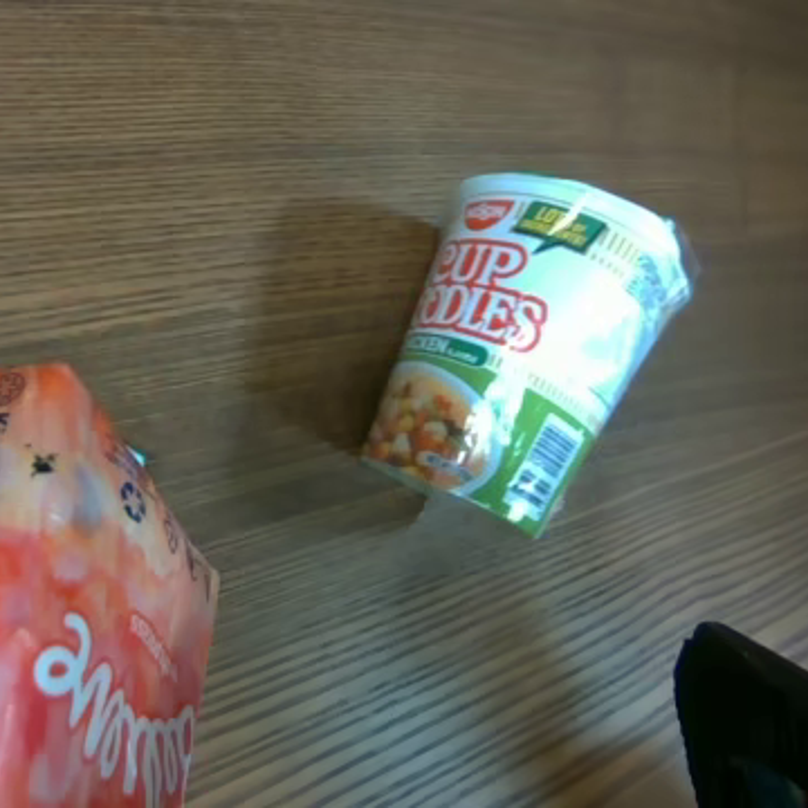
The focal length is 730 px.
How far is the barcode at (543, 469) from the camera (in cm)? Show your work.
True size ~ 3.2 cm
Endpoints: (521, 511), (569, 424)
Size in pixels = sqrt((569 - 521)**2 + (511 - 424)**2) = 99 px
Depth = focal length * true size / size in pixels = 730 * 3.2 / 99 = 23.6 cm
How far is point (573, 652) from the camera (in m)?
0.347
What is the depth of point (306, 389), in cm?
27.6
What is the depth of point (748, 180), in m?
0.413
